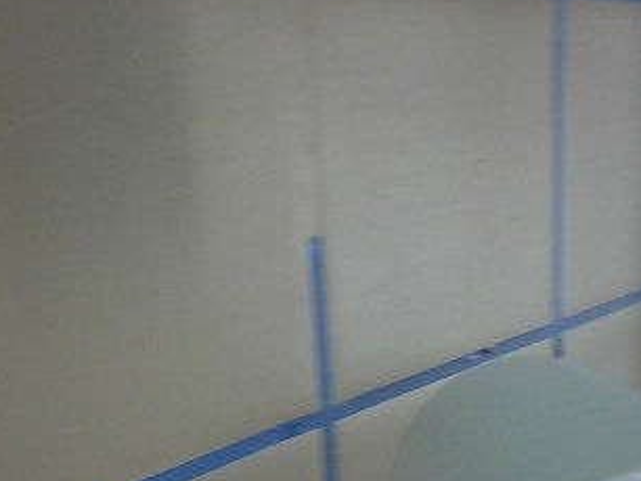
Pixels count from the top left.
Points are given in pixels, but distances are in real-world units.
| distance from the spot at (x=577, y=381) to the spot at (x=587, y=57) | 55.7 centimeters |
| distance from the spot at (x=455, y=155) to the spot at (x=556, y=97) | 11.9 centimeters |
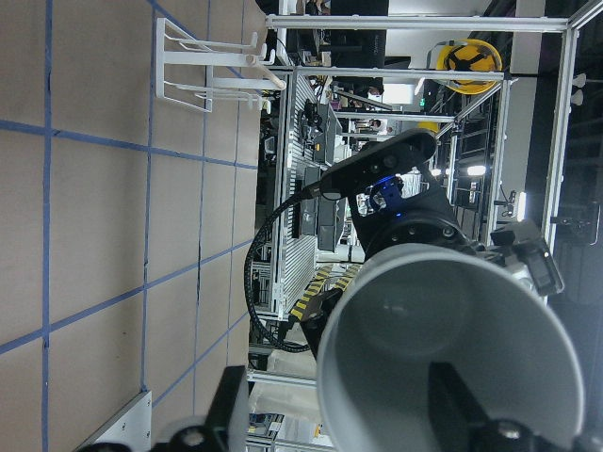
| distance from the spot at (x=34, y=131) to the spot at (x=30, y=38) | 10.0 centimeters |
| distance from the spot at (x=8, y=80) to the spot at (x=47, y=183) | 12.0 centimeters |
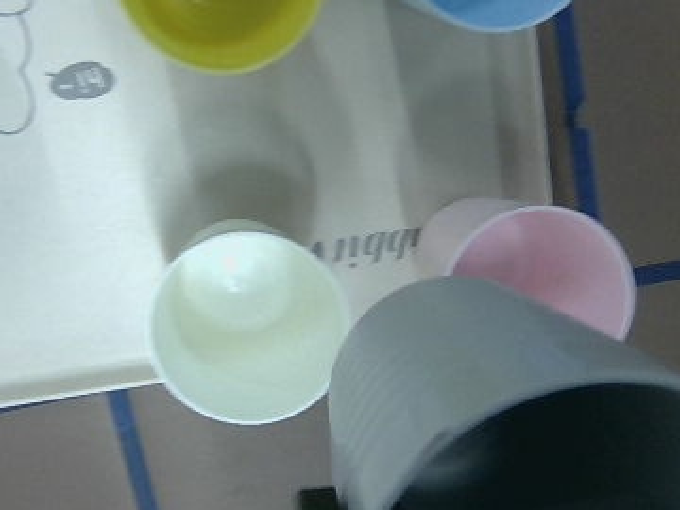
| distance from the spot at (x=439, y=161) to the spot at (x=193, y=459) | 18.6 centimeters |
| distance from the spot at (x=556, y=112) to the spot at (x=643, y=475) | 25.2 centimeters |
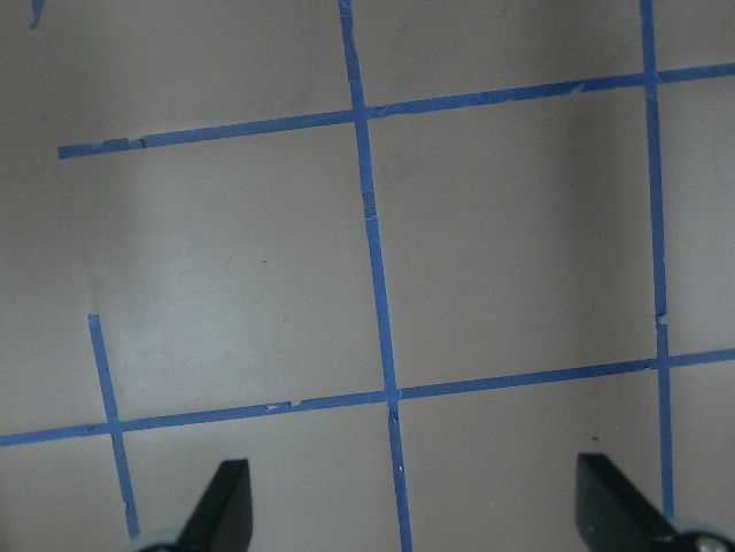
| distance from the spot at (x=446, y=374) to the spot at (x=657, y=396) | 18.8 centimeters |
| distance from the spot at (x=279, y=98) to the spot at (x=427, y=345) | 24.0 centimeters |
